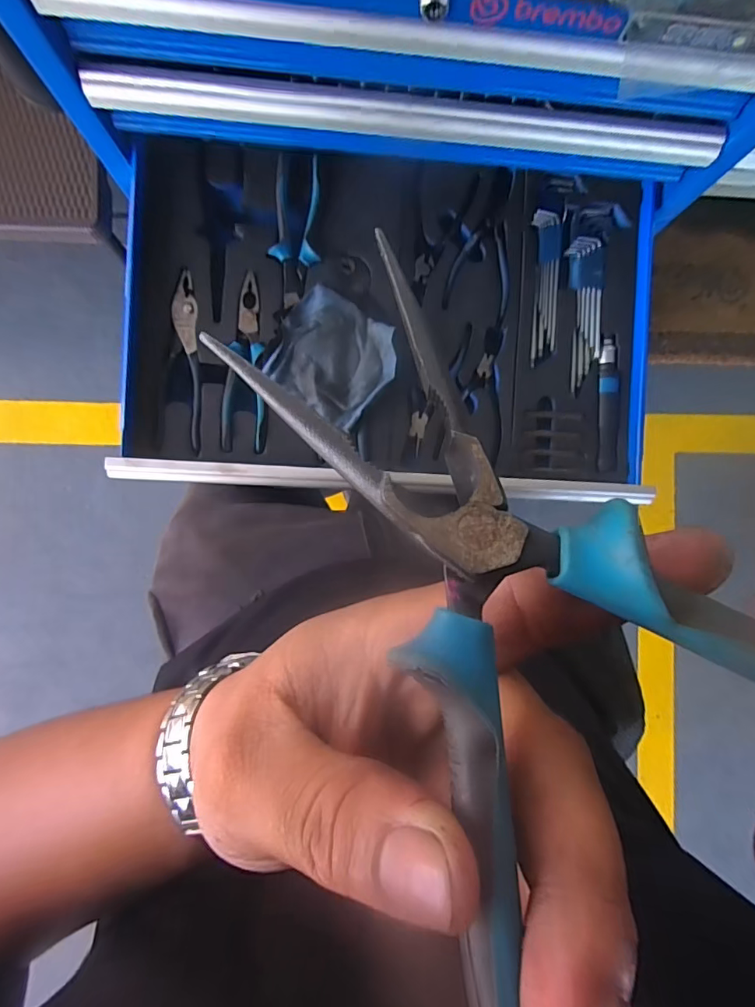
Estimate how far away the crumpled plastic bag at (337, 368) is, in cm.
54.6
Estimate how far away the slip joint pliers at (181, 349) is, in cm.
54.8
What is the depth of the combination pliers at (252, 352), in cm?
54.6
